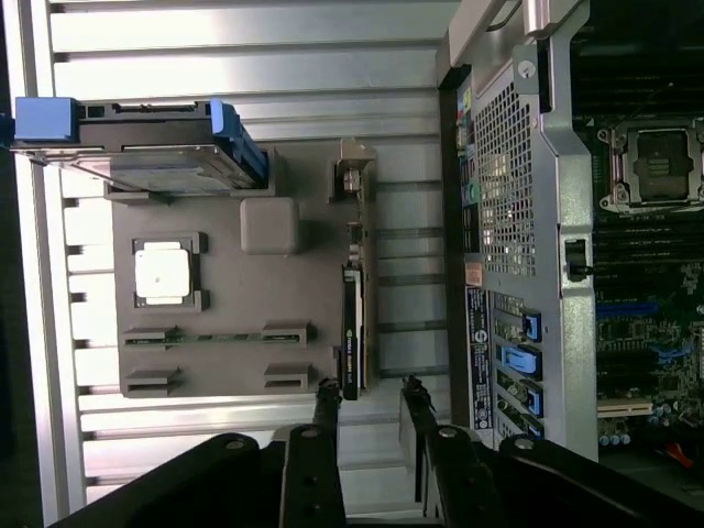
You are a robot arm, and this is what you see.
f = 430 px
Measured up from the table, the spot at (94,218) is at 0.0cm.
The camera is 36.9cm above the table.
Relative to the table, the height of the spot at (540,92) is 15.2cm.
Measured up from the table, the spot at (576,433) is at 16.8cm.
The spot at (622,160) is 2.1cm above the table.
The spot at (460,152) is 2.8cm above the table.
